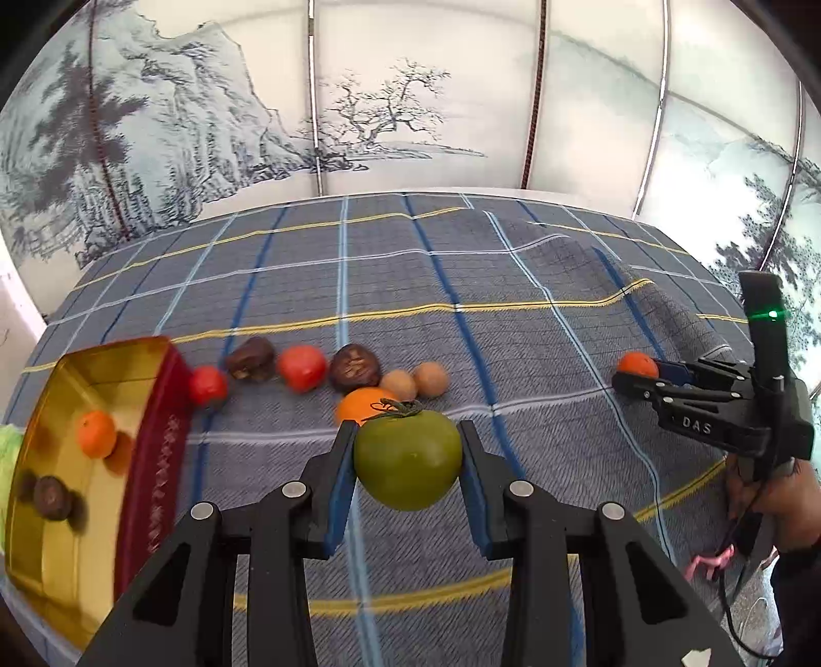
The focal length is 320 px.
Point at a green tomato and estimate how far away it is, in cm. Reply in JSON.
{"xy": [408, 460], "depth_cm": 9.0}
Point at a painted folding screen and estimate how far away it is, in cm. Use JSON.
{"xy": [360, 103], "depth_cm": 49.4}
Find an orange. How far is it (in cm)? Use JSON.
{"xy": [362, 403], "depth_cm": 17.6}
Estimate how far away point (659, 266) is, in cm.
39.8
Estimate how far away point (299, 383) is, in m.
0.202
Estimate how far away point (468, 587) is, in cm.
12.9
